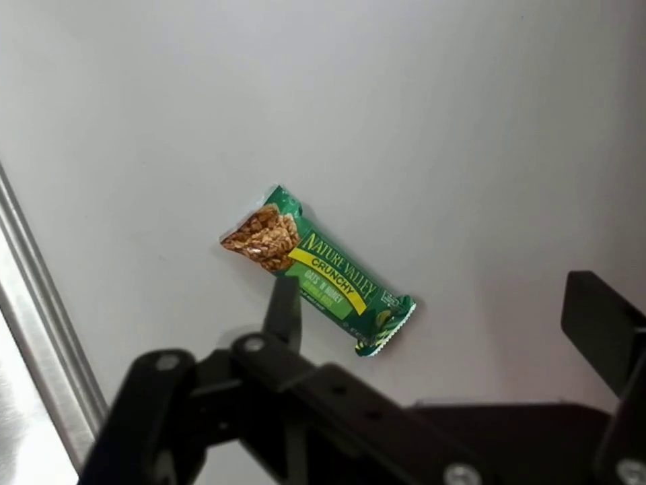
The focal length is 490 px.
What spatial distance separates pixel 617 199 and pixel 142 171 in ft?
1.172

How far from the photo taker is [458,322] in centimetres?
37.9

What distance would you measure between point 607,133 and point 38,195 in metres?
0.407

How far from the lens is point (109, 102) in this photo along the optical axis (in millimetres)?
312

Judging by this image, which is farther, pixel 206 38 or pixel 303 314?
pixel 303 314

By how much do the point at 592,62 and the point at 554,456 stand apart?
0.366 meters

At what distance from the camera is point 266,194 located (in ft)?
1.071

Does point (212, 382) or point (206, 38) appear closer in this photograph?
point (212, 382)

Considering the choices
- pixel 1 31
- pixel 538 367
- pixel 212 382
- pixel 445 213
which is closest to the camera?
pixel 212 382

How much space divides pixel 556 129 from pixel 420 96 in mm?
111

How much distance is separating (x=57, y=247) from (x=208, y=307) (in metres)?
0.103

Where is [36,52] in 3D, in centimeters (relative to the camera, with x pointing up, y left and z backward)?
(11.4, 17.2, -30.0)

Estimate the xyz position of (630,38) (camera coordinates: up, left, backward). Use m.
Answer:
(0.154, -0.232, -0.361)

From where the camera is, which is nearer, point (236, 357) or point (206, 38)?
point (236, 357)

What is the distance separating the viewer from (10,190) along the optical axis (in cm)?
31.1

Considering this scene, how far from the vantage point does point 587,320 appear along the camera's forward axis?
0.143m

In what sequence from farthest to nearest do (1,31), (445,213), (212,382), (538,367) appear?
(538,367), (445,213), (1,31), (212,382)

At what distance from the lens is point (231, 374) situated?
0.112m

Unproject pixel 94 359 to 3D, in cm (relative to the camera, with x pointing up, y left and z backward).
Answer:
(-7.9, 15.4, -33.8)

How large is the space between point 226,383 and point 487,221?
301 millimetres

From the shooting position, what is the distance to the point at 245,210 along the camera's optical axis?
1.105 feet

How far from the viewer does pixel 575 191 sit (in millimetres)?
376

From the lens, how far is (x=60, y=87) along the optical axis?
306 mm
